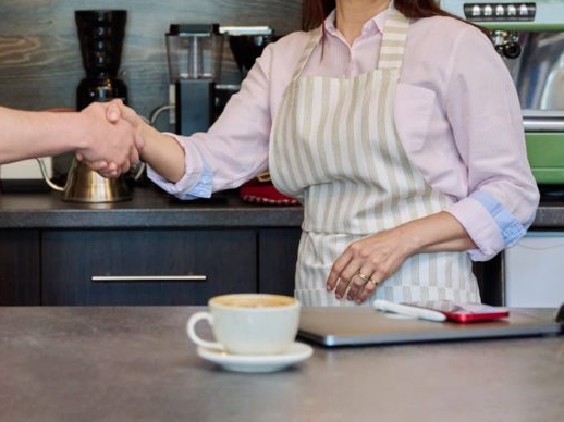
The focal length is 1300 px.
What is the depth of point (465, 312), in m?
1.562
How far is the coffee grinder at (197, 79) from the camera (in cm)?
323.0
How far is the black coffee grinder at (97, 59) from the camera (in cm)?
326.0
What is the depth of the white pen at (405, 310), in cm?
157.6
